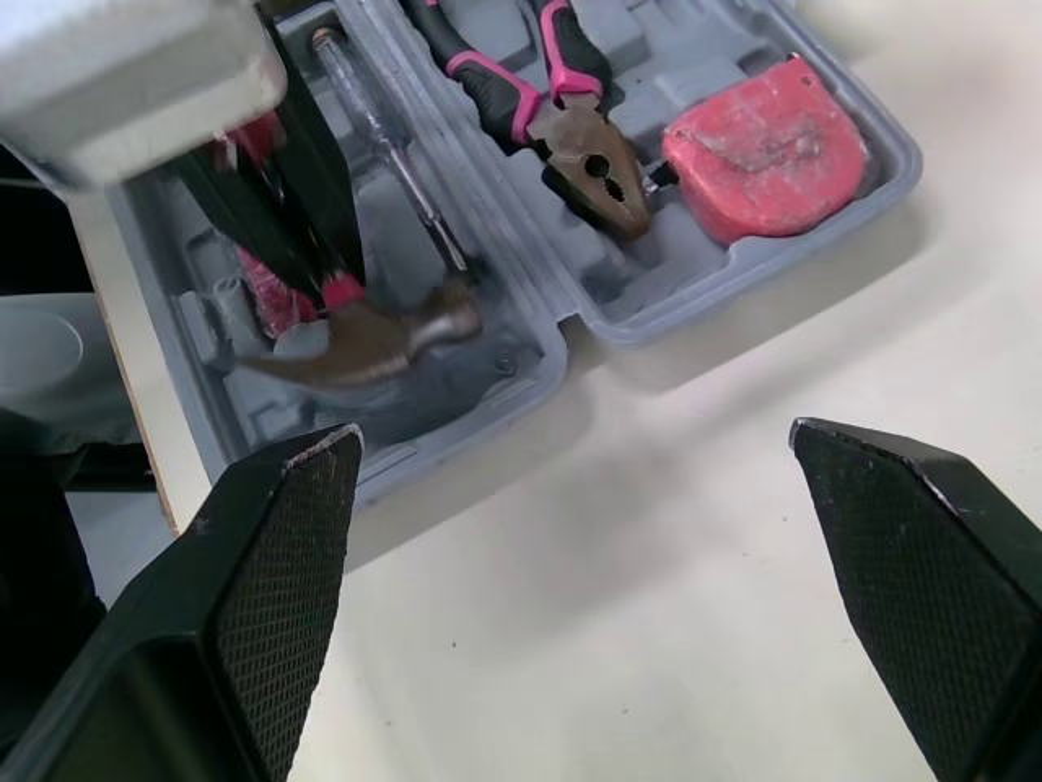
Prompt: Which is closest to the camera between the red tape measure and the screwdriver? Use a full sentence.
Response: Weighing the red tape measure against the screwdriver for camera distance, the nearer is the red tape measure.

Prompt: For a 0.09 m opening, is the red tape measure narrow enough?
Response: Yes

